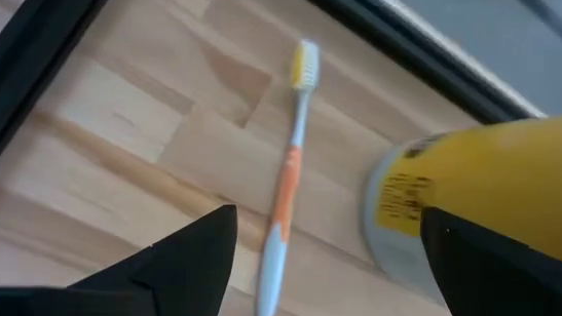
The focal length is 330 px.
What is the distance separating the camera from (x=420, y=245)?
0.548ft

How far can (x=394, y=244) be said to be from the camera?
190 millimetres

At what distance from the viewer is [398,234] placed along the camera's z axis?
184mm

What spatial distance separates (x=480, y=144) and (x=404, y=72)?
9.4 cm

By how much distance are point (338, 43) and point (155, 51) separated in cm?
11.4

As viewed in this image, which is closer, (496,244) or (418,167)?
(496,244)

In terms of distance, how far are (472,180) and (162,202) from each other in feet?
0.53

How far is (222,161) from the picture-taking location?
0.662 ft

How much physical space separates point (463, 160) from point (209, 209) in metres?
0.14

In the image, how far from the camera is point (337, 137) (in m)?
0.22

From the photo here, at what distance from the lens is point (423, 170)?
176 millimetres

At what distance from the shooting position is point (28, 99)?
6.94 inches

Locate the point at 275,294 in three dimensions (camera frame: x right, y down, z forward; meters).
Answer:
(-0.003, 0.084, 0.204)

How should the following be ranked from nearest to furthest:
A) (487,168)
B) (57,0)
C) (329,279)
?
1. (487,168)
2. (57,0)
3. (329,279)

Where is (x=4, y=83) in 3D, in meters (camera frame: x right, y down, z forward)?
(-0.135, -0.036, 0.170)

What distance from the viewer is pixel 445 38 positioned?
8.97 inches

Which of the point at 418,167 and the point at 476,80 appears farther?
the point at 476,80

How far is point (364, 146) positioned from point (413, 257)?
0.261ft

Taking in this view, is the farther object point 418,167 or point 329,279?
point 329,279

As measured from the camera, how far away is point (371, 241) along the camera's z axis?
21.5 centimetres

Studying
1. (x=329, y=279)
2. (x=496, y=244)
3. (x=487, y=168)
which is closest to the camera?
(x=496, y=244)

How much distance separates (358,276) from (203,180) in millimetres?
119

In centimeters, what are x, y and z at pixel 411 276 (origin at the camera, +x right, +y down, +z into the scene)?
(7.7, 7.0, 19.0)
